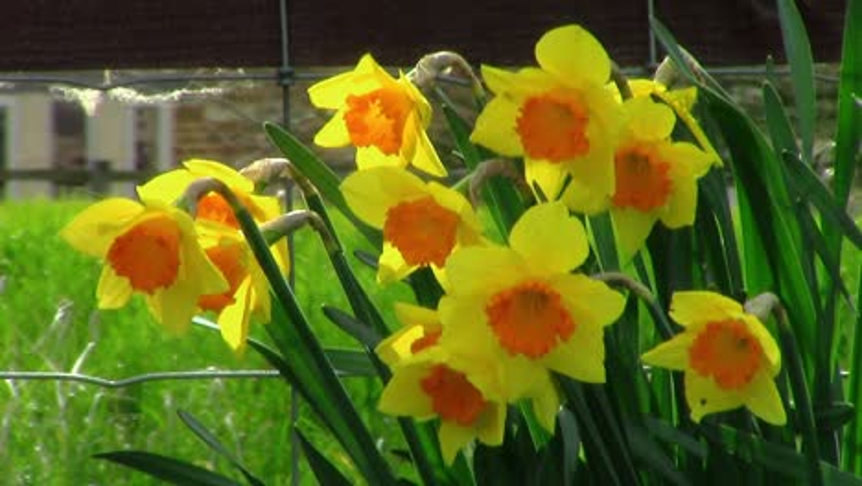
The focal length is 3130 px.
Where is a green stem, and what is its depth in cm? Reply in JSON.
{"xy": [643, 297], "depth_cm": 149.5}
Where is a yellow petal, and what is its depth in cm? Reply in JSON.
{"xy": [100, 225], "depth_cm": 143.5}
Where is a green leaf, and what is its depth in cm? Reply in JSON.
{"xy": [768, 218], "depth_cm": 161.1}
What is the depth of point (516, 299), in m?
1.426
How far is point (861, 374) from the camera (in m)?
1.646
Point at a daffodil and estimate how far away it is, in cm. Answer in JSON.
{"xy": [529, 308], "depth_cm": 143.4}
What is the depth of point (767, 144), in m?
1.588
